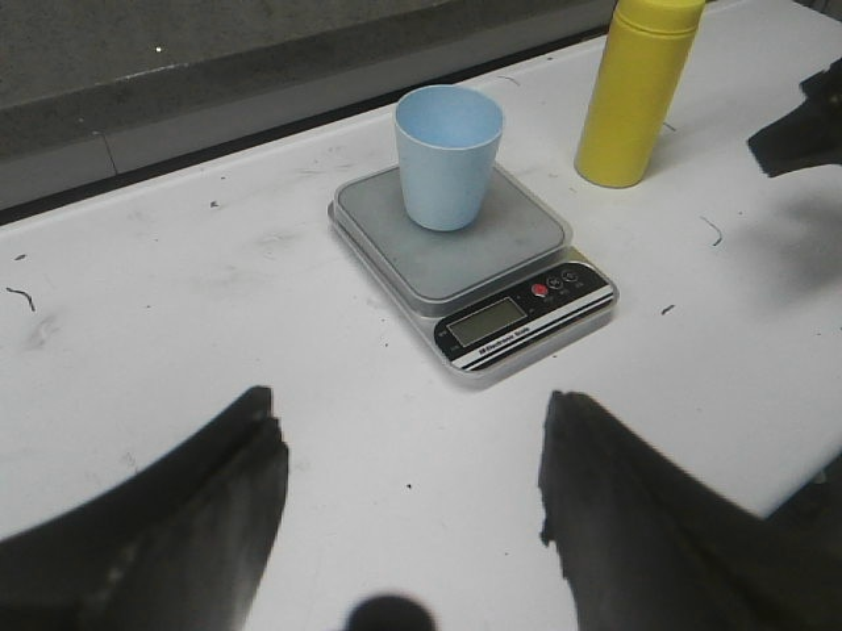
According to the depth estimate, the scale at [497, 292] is 45.8 cm from the camera.
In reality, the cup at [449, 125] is 6.3 cm wide.
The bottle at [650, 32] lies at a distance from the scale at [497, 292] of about 22.2 cm.
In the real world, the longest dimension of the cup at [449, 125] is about 10.1 cm.
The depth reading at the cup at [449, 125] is 46.4 cm.
